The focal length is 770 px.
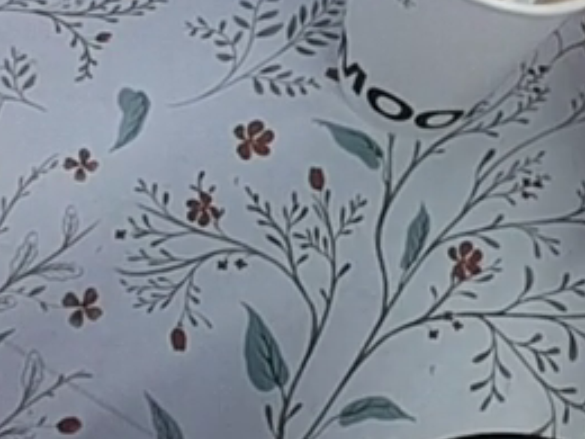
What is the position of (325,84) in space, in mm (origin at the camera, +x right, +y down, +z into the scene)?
(13, -56, 318)

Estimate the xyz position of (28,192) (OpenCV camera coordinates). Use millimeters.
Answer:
(-100, -8, 280)

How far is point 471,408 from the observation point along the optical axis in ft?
0.91

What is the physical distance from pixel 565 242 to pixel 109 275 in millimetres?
184

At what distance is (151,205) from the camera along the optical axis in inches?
11.26

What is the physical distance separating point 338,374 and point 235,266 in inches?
2.13

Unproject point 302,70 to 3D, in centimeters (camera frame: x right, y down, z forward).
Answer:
(0.4, -6.2, 31.8)

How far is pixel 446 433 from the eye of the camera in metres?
0.27

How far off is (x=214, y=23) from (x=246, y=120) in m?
0.05

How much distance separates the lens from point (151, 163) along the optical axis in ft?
0.96

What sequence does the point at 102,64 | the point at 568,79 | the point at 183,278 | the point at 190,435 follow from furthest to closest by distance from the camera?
the point at 568,79 → the point at 102,64 → the point at 183,278 → the point at 190,435

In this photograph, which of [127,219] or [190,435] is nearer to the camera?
[190,435]

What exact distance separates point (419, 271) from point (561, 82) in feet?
0.40

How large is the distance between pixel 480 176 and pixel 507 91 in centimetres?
4.8

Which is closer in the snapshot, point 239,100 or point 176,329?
point 176,329

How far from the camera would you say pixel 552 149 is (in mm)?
324

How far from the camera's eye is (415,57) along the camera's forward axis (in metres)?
0.25

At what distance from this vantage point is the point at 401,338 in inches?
11.11

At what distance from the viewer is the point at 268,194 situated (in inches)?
11.64

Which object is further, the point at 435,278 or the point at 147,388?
the point at 435,278

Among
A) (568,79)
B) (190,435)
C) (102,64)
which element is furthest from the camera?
(568,79)

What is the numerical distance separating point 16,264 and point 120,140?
0.06 metres

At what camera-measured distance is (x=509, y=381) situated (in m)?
0.28
